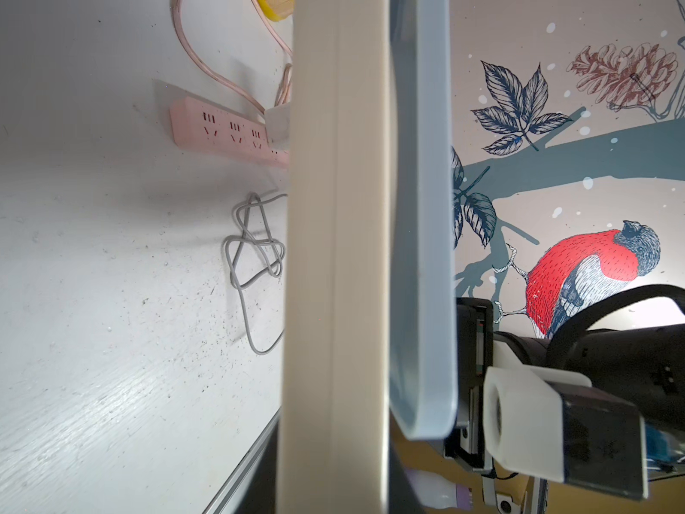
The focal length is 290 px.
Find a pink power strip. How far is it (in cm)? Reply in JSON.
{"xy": [208, 129], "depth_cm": 32.0}
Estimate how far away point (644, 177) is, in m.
0.59
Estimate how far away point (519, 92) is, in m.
0.65
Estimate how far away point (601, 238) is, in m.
0.64
